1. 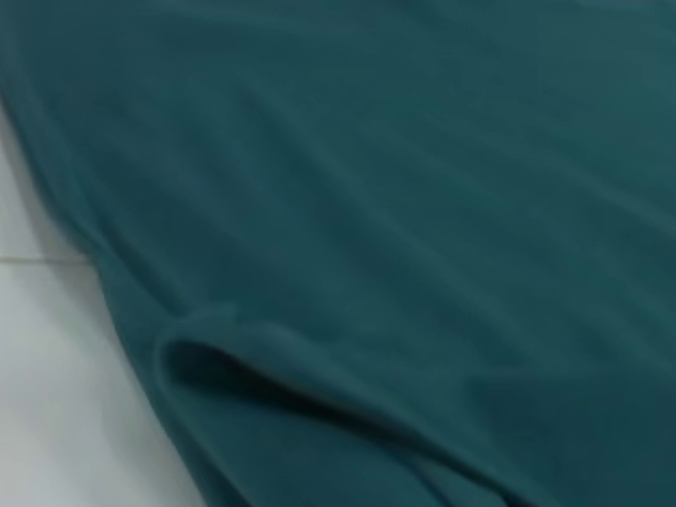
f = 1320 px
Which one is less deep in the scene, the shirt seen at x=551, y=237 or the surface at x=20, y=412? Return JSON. {"result": "surface at x=20, y=412"}
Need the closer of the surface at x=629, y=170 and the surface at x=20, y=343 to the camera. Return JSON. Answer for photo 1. {"result": "surface at x=20, y=343"}
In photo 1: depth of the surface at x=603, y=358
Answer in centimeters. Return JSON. {"result_cm": 35.6}
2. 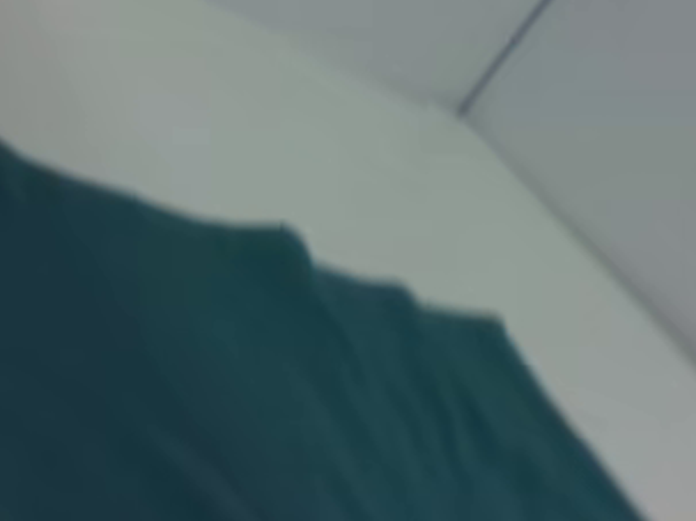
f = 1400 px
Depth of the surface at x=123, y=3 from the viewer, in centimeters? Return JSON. {"result_cm": 88.2}
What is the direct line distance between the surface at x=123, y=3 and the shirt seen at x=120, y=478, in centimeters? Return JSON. {"result_cm": 50.1}
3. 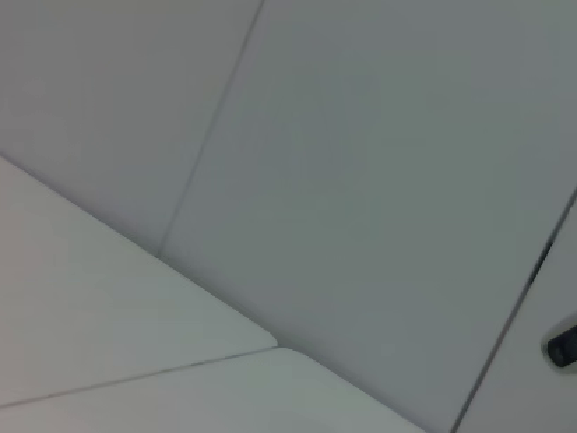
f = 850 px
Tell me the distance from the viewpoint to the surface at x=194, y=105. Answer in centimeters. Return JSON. {"result_cm": 95.6}
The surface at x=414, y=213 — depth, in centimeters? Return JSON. {"result_cm": 83.4}
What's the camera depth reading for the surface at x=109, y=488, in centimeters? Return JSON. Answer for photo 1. {"result_cm": 27.4}
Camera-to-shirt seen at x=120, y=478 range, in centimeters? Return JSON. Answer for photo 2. {"result_cm": 44.5}
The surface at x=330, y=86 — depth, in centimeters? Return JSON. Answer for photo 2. {"result_cm": 103.7}
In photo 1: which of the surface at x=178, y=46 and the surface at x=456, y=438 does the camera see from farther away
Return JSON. {"result": "surface at x=178, y=46"}
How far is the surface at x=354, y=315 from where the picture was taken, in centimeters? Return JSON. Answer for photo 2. {"result_cm": 66.8}
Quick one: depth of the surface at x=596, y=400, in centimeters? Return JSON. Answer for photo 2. {"result_cm": 82.6}
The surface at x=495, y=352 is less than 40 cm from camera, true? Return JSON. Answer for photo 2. {"result": false}
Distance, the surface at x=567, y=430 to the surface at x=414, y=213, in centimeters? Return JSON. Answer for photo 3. {"result_cm": 24.3}
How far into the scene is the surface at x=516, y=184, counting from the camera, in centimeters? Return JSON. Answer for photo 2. {"result_cm": 115.2}
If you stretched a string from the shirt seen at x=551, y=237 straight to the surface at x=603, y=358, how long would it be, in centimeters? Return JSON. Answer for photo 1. {"result_cm": 5.6}
